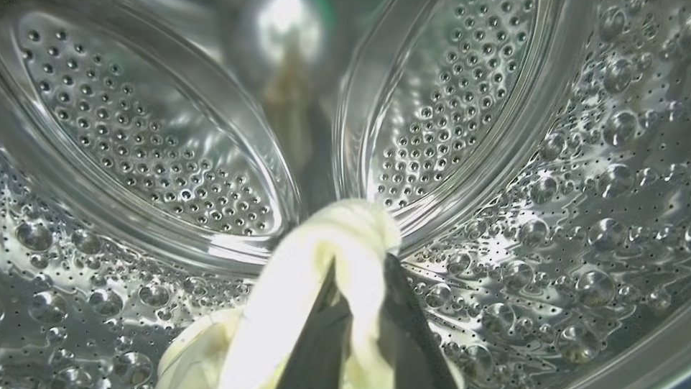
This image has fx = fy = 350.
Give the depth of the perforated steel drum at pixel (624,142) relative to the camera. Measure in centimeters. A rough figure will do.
approximately 26 cm
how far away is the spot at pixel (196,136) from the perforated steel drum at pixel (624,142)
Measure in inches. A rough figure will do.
approximately 14 in
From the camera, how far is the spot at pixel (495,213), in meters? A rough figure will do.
approximately 0.35 m
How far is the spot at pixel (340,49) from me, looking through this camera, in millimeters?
approximately 312 mm
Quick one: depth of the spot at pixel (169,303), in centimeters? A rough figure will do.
approximately 32 cm
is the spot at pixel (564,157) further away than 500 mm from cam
nope
